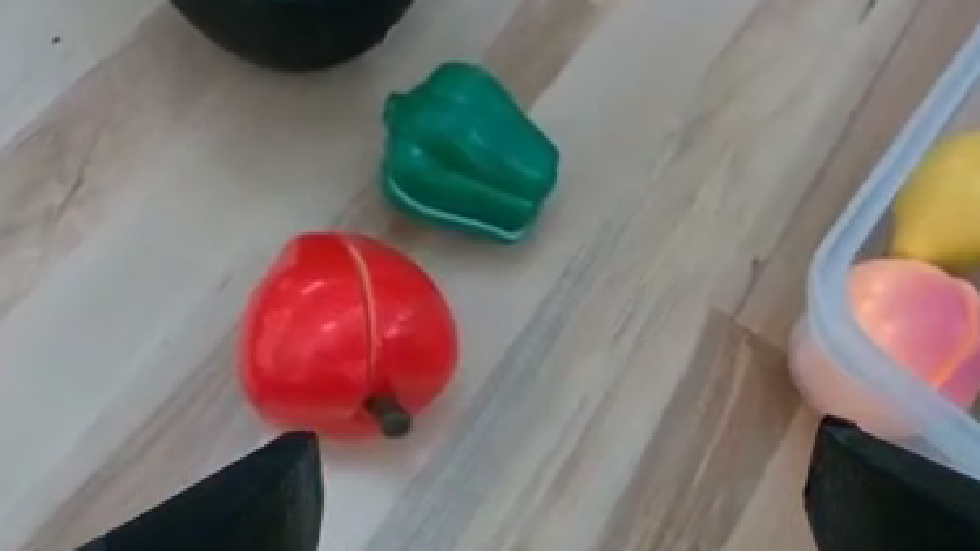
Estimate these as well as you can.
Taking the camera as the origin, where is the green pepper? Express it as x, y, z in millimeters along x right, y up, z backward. [-4, 50, -251]
